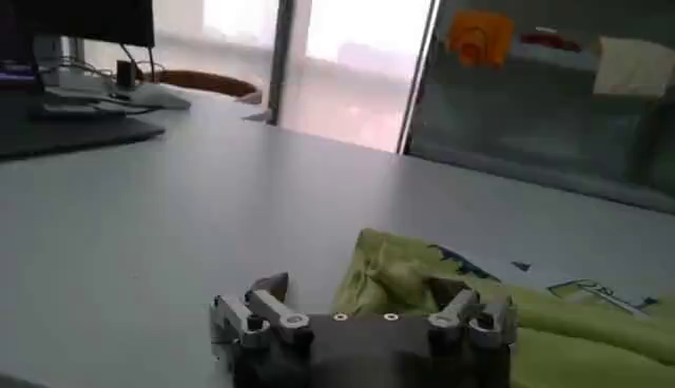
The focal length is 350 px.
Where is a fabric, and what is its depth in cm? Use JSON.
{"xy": [481, 30], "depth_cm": 101.8}
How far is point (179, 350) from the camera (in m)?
0.162
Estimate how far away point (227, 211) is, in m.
0.305
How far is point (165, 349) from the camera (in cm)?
16.1
